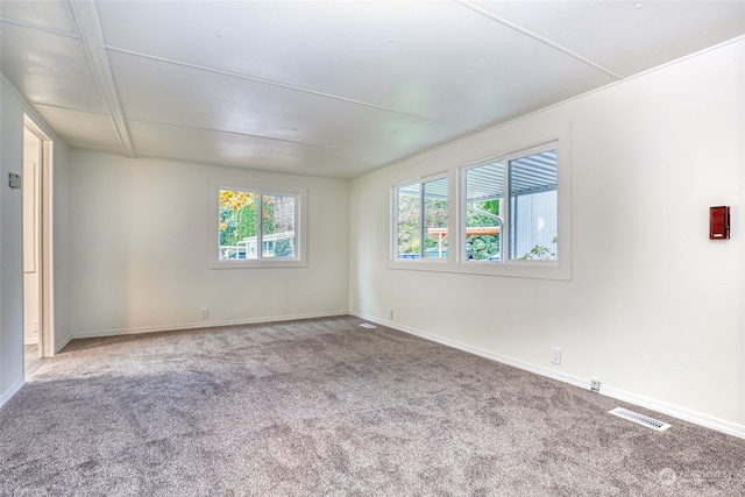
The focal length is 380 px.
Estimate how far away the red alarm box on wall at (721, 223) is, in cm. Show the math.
Endpoints: (719, 206), (719, 240)
Real size ≈ 21.3 cm
Size in pixels = 240 - 206 = 34 px
Distance from the camera = focal length × real size / size in pixels = 380 × 21.3 / 34 = 238.1 cm
